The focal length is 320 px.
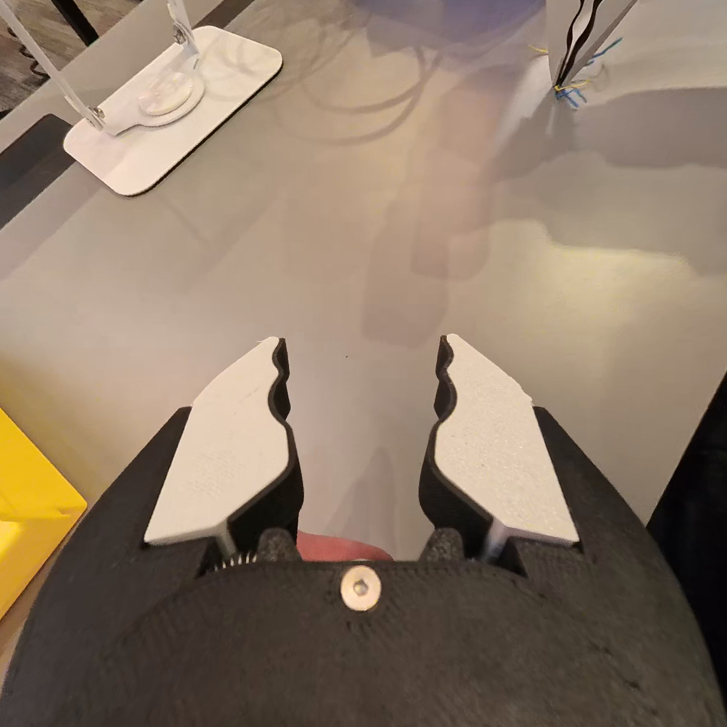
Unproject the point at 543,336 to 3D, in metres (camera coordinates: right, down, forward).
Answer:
(0.111, -0.017, 0.199)

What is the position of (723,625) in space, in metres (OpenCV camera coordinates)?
(0.164, 0.119, 0.147)

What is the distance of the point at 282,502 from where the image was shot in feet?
0.232

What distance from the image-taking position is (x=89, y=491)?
0.217m

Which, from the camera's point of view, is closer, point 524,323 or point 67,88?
point 524,323

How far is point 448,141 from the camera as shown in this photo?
0.871 feet

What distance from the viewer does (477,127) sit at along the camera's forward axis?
26.6 centimetres

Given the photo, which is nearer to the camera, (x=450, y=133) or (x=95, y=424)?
(x=95, y=424)

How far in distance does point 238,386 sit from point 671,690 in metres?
0.101

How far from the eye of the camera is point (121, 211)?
1.013 feet

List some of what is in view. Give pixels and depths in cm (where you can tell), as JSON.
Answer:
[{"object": "yellow bin", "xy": [16, 479], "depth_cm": 18.8}, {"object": "strands", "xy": [570, 94]}]

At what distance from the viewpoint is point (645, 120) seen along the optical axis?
23.8 cm

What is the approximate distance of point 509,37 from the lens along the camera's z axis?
294mm

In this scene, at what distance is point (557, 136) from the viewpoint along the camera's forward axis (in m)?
0.248

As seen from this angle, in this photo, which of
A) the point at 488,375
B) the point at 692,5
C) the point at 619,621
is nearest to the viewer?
the point at 619,621

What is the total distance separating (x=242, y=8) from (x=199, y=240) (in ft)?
1.143

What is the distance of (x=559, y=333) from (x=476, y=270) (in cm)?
6.7

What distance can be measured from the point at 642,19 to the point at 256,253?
0.379 m
